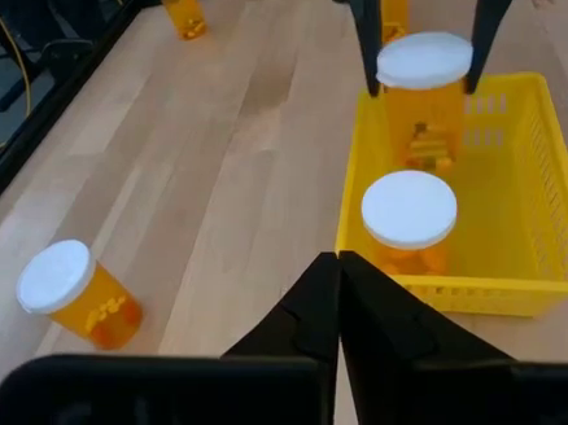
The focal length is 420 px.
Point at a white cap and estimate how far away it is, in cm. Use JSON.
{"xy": [407, 204], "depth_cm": 20.4}
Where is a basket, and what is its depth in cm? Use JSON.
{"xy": [523, 257], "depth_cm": 23.9}
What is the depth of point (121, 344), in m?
0.265
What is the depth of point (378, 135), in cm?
27.6
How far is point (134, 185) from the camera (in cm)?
36.8
